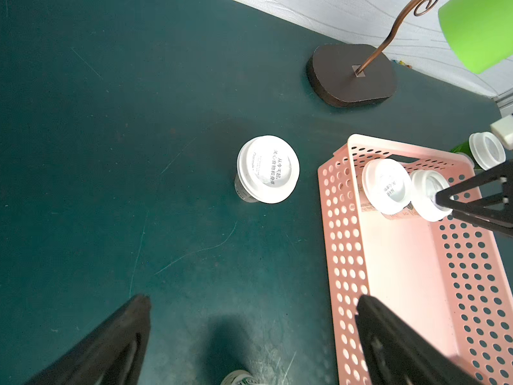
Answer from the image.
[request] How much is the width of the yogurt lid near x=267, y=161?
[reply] 0.071 meters.
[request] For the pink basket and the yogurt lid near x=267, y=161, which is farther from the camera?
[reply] The pink basket.
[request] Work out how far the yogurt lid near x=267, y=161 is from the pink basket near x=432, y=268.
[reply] 0.353 meters.
